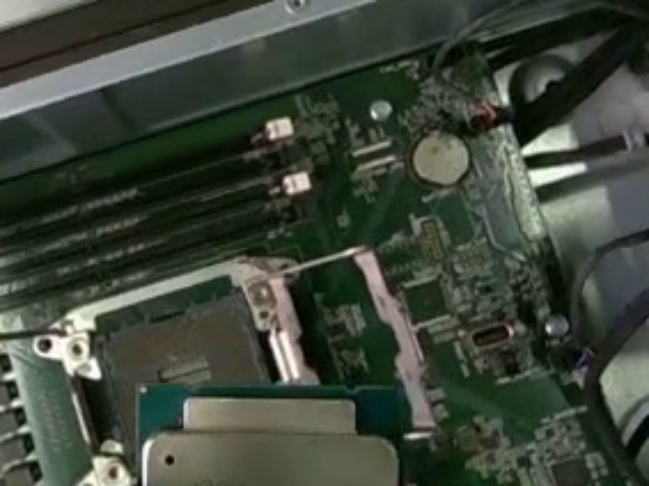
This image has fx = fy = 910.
**Checking: how far is the point at (546, 131) from my camera right now, in centimeters? A rough figure will do. Digits only.**
37

**Need depth of the point at (33, 345) from the camera. I need it in centimeters. A rough figure will do. Digits only.**
33

**Please compute the straight-line distance between the point at (198, 397) and the point at (342, 480). I need it in centimeters. A rough figure will do. Digits only.**
3

**please estimate depth for the point at (530, 136)
I need it in centimeters. A rough figure will do. Digits only.**
36

